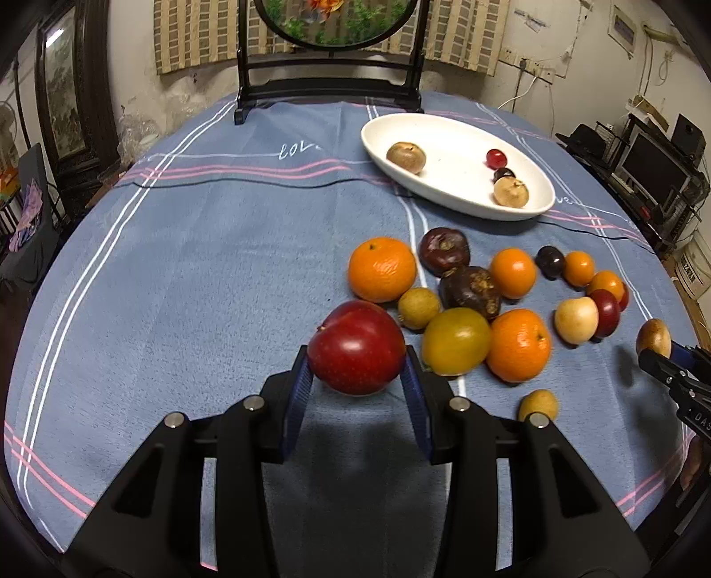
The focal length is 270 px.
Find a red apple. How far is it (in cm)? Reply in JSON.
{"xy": [356, 347], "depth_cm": 9.6}
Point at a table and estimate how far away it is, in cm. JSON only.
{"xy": [177, 289], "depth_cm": 17.5}
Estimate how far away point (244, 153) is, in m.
0.306
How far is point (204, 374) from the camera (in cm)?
14.0
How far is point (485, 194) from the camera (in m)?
0.282
